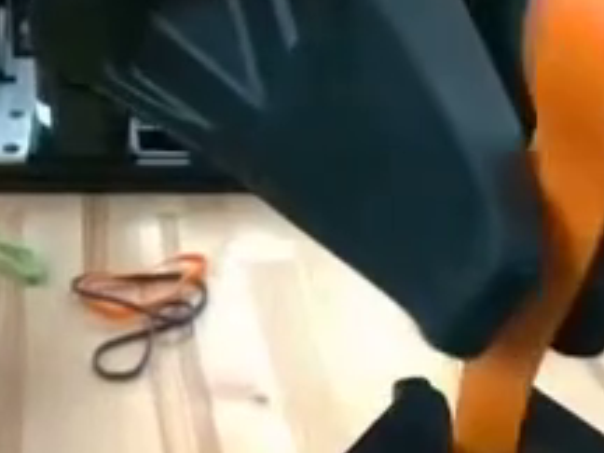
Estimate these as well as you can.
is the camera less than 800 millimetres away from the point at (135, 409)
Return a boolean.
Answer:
true
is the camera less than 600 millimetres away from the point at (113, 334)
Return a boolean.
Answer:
true
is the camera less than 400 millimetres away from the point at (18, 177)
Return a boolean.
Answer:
false
